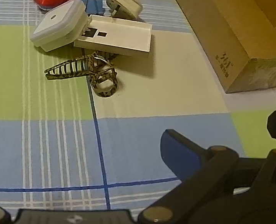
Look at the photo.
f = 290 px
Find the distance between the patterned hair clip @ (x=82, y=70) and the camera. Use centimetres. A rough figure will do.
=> It's 33 cm away.
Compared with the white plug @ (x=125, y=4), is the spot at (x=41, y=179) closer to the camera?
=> yes
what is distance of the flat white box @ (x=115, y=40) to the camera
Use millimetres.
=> It's roughly 347 mm from the lens.
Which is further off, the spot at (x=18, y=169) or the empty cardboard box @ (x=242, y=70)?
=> The empty cardboard box @ (x=242, y=70) is the farther one.
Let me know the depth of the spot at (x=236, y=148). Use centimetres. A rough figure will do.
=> It's roughly 33 cm from the lens.
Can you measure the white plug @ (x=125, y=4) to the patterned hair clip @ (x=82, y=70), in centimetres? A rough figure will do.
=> My estimate is 12 cm.
